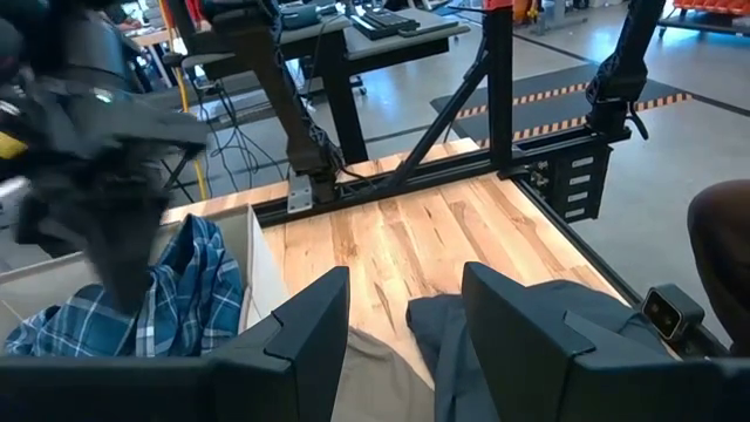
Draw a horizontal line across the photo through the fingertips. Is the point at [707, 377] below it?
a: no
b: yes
b
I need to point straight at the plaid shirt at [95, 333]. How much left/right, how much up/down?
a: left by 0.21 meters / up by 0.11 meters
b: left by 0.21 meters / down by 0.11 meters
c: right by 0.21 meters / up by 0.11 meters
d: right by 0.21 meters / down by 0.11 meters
b
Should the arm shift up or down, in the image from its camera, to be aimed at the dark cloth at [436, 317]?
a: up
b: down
b
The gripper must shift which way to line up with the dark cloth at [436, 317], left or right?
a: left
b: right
b
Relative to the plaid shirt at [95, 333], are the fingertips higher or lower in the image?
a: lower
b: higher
b
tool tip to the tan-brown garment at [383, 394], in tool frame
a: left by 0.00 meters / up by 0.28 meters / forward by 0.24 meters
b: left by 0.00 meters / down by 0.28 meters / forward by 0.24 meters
b
